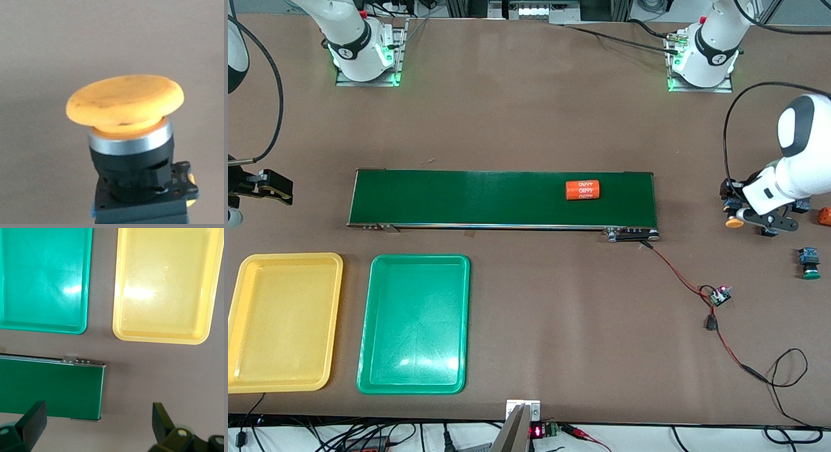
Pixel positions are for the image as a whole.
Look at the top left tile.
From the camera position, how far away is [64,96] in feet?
0.854

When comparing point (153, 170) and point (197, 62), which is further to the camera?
point (197, 62)

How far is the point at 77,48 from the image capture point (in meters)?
0.250

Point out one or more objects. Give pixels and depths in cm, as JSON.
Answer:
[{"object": "yellow button", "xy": [124, 99], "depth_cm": 11.3}]

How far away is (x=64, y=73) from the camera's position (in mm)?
256

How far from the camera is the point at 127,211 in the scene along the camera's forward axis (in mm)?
121

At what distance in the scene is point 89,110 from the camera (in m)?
0.112

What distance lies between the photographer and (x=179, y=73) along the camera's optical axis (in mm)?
252

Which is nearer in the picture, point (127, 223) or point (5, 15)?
point (127, 223)

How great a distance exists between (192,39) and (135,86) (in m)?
0.134

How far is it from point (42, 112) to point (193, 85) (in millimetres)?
109

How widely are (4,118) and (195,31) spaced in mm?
148

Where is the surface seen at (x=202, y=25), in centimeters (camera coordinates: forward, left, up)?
(24.1, -6.2, 6.0)

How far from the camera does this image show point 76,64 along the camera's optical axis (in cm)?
25.3

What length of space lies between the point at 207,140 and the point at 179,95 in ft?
0.518

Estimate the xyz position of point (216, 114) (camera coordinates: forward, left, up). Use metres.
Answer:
(0.259, -0.078, -0.002)

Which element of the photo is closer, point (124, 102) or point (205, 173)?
point (124, 102)

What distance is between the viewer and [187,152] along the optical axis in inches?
10.60
